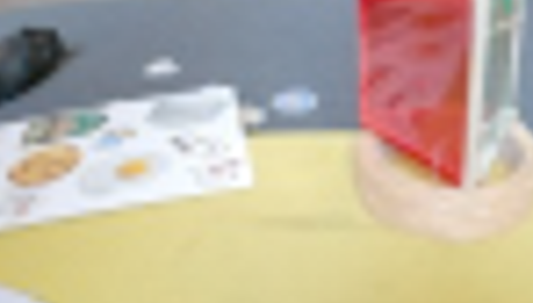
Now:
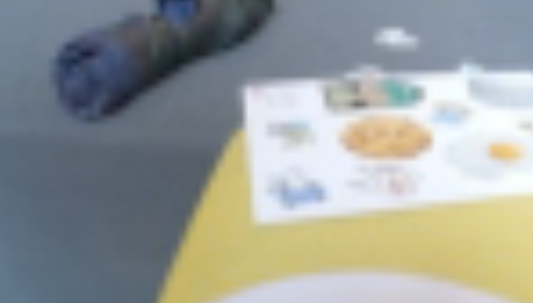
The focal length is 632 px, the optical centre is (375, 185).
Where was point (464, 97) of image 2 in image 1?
[139, 120]
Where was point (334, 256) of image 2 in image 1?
out of view
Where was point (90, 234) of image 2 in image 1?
out of view
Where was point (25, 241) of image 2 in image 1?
out of view
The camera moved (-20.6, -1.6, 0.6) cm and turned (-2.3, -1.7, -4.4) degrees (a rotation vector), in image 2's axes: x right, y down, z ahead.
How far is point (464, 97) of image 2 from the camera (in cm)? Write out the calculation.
Same point in image 1: (139, 120)
Lens distortion: too large to triangulate
Estimated depth ≈ 41.2 cm
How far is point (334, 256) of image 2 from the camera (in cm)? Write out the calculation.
Same point in image 1: out of view, so can't triangulate
Estimated depth ≈ 28.4 cm
